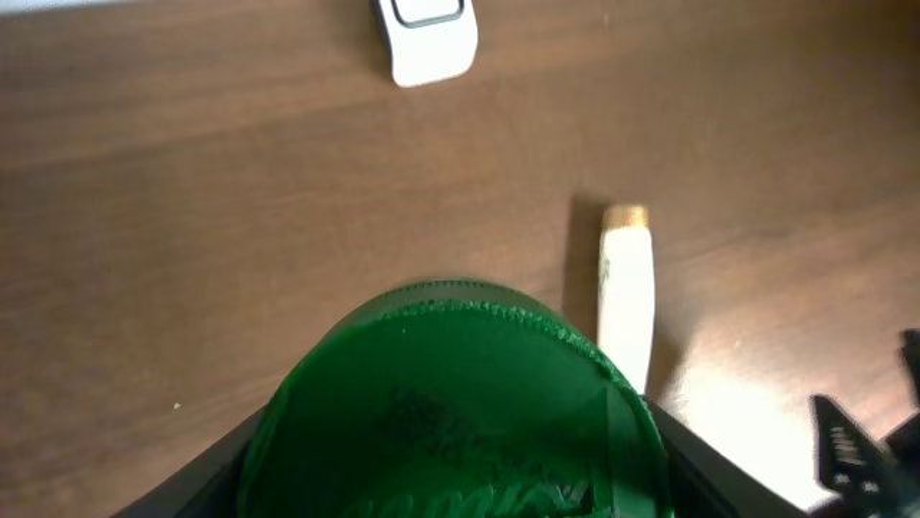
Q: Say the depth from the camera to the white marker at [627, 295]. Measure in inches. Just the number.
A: 18.6
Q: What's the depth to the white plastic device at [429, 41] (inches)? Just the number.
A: 17.7
